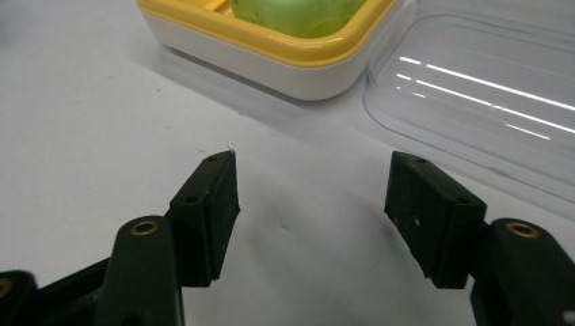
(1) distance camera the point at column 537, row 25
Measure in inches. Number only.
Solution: 6.2
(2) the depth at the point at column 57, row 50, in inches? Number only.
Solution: 7.7
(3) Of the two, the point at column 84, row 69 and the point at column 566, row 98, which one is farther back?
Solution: point at column 84, row 69
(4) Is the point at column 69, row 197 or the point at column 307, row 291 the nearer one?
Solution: point at column 307, row 291
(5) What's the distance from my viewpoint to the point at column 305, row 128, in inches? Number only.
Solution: 5.4
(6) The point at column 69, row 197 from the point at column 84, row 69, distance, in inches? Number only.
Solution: 3.6
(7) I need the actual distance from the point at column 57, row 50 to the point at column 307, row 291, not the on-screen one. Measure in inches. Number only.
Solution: 8.7
